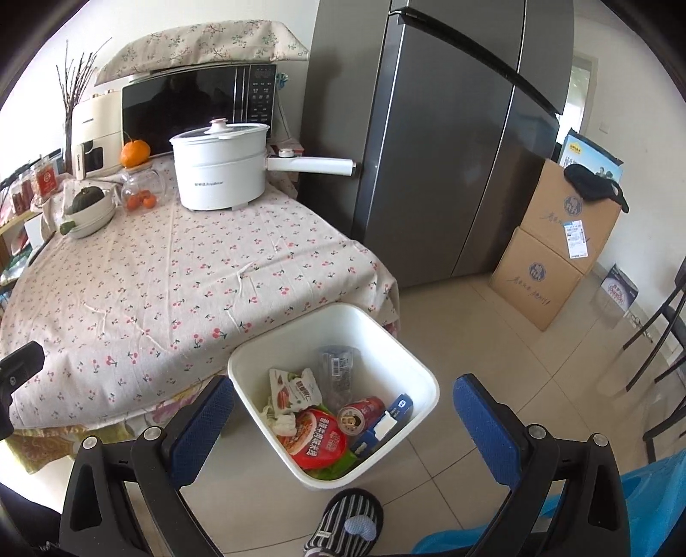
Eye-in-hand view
Is the blue carton @ column 395, row 413 nearer to the camera than the snack packet @ column 294, row 387, or the other way round?
=> blue carton
How far does the red drink can @ column 359, row 414 lie from the point of view of this shot? Use cm.
=> 37.6
What's the distance to the fridge @ column 450, row 142 from the camera position? Use cm.
=> 52.9
Say the depth of the white electric pot @ column 221, row 165. Use cm.
=> 43.6
What is the distance between the camera and point column 460, row 100? Use cm.
=> 45.1
In three-dimensional space, how far apart are the blue carton @ column 395, row 413 and the fridge @ column 450, row 142? Use cm.
=> 61.4
